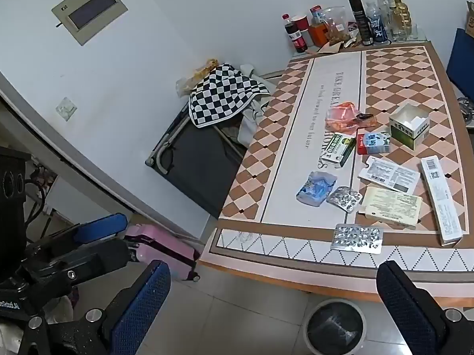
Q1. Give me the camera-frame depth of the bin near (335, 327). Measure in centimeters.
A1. 97.6

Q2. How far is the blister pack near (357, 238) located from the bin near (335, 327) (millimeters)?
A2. 710

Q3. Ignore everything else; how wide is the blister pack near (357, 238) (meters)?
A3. 0.061

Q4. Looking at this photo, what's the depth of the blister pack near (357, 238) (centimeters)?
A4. 50.7

